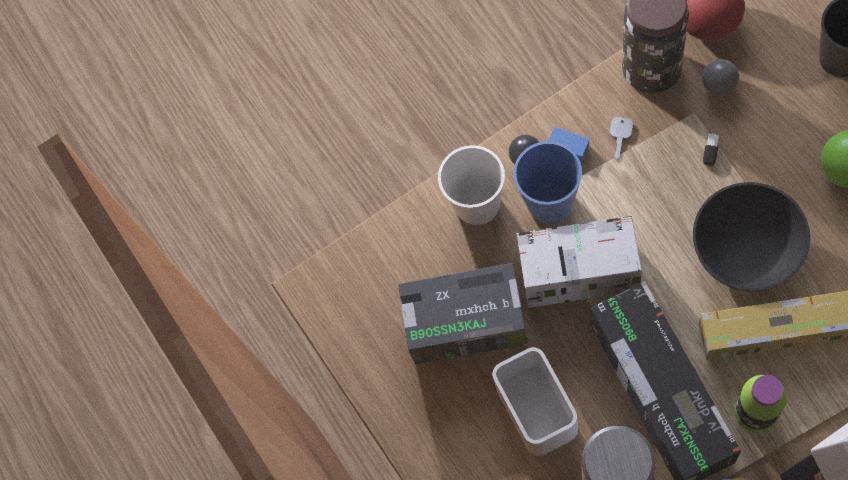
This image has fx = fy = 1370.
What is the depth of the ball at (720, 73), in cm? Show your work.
Real span ≈ 4.1 cm
Endpoints: (720, 59), (720, 95)
Apparent span = 95 − 59 = 36 px
Depth = focal length × real span / apparent span = 1370 × 4.1 / 36 = 156.0 cm
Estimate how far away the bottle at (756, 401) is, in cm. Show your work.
Real span ≈ 4.5 cm
Endpoints: (740, 393), (780, 413)
Apparent span = √((780 − 740)² + (413 − 393)²) = 45 px
Depth = focal length × real span / apparent span = 1370 × 4.5 / 45 = 137.0 cm
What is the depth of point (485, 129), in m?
2.300
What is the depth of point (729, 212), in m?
1.548
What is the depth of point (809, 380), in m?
1.488
